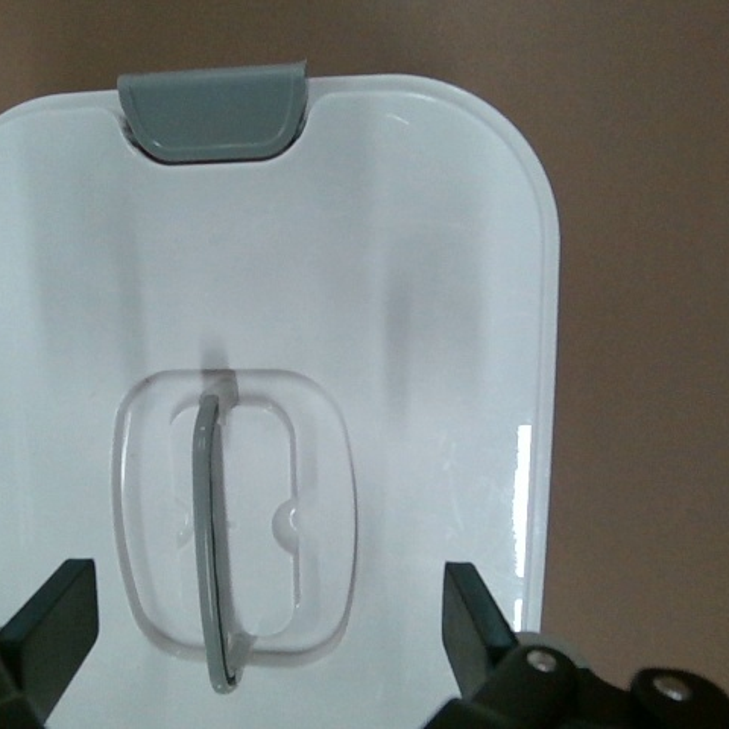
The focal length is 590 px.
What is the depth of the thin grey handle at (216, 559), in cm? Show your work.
True size ~ 11.4 cm
Edge pixels: (199, 413), (232, 689)
Size in the image = sqrt((232 - 199)**2 + (689 - 413)**2) = 278 px
Distance from the camera = focal length * true size / size in the image = 590 * 11.4 / 278 = 24.2 cm
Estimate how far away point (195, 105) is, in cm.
19.8
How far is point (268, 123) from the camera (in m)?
0.197
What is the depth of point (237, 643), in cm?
24.9
